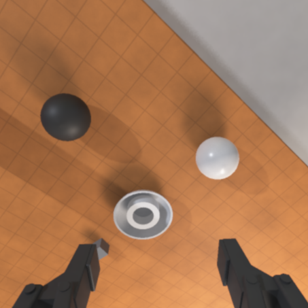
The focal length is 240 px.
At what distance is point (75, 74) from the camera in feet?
1.00

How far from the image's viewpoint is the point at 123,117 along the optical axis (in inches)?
12.92

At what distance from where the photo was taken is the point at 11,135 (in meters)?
0.33

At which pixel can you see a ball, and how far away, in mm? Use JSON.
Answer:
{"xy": [217, 158], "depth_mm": 298}

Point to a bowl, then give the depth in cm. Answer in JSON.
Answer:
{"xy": [142, 213], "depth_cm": 38.5}

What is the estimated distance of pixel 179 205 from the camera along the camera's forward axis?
38.7cm

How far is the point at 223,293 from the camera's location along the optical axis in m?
0.47

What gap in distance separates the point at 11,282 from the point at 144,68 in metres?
0.43

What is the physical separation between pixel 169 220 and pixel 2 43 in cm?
31.3

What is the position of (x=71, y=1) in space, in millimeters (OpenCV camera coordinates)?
(-91, -169, 275)

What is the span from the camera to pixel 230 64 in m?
1.05

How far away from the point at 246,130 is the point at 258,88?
871mm

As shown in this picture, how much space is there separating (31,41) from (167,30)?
0.522 feet

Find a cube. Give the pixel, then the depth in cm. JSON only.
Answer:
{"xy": [102, 248], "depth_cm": 39.0}

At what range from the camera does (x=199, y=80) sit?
1.025 feet

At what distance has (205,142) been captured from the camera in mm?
317

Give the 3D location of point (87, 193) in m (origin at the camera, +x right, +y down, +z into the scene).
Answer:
(-0.100, 0.061, 0.372)
